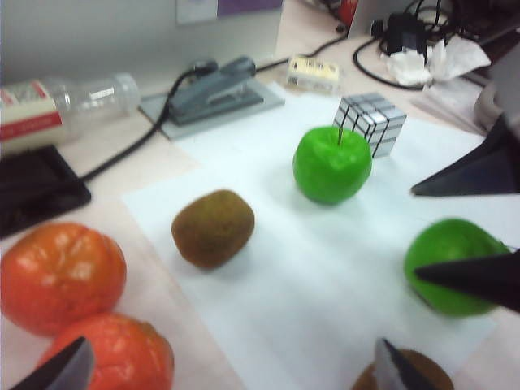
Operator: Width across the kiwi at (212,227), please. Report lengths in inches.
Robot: 2.7 in.
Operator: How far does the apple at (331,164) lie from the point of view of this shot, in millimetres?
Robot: 344 mm.
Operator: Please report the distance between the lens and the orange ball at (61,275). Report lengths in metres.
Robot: 0.221 m.
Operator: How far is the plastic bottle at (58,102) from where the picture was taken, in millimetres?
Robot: 362 mm.
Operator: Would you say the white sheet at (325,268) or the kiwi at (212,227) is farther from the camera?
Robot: The white sheet.
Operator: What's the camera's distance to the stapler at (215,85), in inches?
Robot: 17.6 in.
